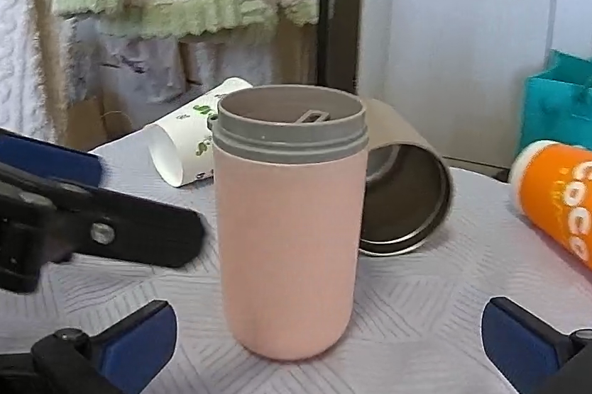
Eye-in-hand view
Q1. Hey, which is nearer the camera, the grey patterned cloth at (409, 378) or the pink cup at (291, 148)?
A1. The pink cup sits closer.

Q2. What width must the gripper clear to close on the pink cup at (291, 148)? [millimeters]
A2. Roughly 57 mm.

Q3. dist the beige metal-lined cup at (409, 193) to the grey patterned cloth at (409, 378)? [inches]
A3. 5.5 in

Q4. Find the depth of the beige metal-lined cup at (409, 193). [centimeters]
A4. The camera is 33.7 cm from the beige metal-lined cup at (409, 193).

